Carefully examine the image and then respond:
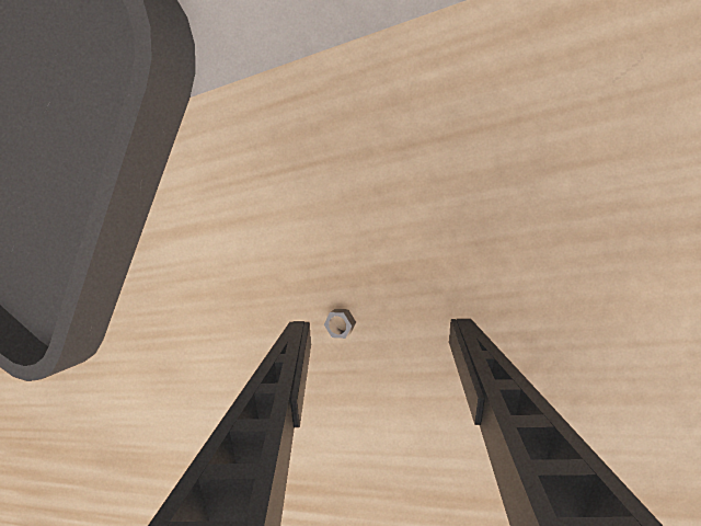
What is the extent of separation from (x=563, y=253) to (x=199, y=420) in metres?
0.167

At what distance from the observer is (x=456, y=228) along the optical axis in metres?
0.147

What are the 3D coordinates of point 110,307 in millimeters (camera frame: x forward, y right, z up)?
(208, -112, -21)

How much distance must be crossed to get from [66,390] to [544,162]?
25.1 centimetres

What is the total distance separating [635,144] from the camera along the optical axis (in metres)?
0.125

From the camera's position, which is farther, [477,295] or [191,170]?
[191,170]

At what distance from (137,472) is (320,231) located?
0.163 m

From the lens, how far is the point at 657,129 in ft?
0.401

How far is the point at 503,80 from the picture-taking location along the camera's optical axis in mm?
134

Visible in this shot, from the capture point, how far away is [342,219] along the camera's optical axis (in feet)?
0.528

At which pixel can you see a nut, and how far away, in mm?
(334,329), 167 mm

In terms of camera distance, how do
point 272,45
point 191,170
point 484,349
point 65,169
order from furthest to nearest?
point 65,169 > point 191,170 > point 272,45 > point 484,349

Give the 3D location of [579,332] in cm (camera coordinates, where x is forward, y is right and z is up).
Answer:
(13.8, 7.1, -2.1)

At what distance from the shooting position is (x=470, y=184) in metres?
0.143

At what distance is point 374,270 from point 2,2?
0.677 feet

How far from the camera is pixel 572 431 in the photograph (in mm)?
80

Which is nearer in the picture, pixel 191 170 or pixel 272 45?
pixel 272 45

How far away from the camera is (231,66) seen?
168mm
